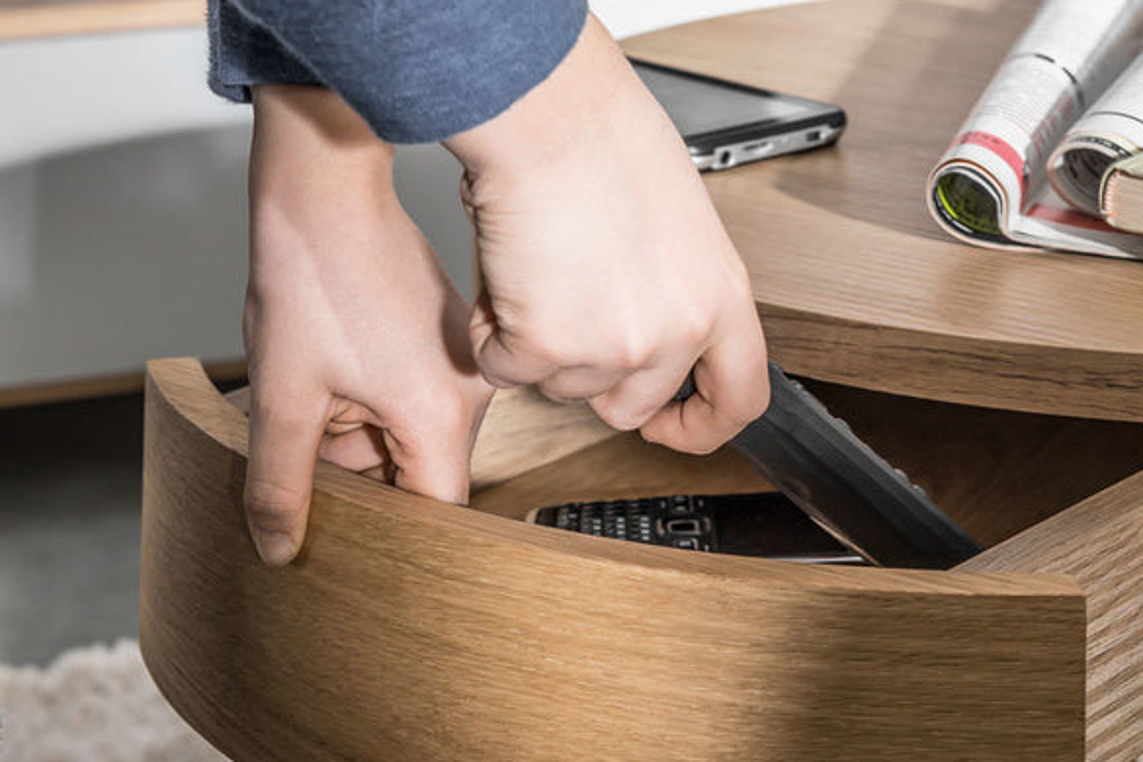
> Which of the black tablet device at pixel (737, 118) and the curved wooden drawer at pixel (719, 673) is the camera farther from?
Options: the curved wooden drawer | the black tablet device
the black tablet device
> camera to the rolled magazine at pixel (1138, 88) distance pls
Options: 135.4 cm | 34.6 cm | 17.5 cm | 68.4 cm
135.4 cm
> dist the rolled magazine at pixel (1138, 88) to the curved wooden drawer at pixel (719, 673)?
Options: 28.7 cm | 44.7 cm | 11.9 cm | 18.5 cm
44.7 cm
